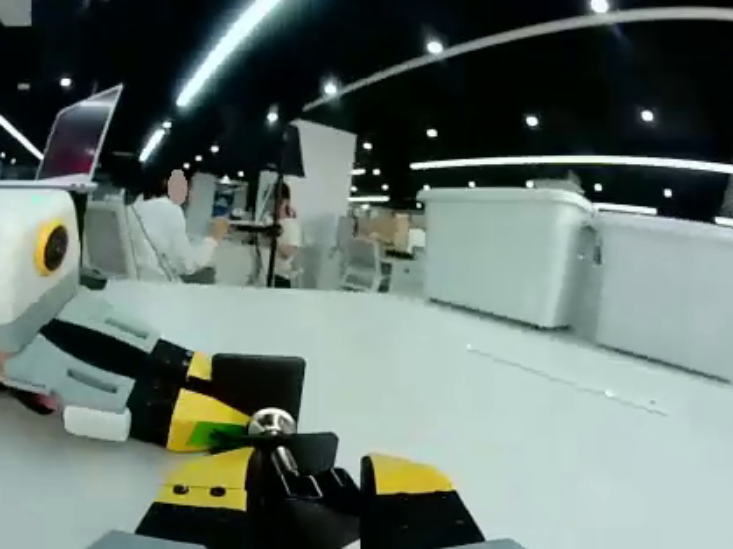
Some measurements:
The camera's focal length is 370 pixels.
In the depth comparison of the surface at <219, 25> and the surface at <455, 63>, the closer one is the surface at <219, 25>.
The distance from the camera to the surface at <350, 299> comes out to 0.77 meters.
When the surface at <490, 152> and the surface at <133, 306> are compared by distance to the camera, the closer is the surface at <133, 306>.
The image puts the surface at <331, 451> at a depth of 0.14 meters.
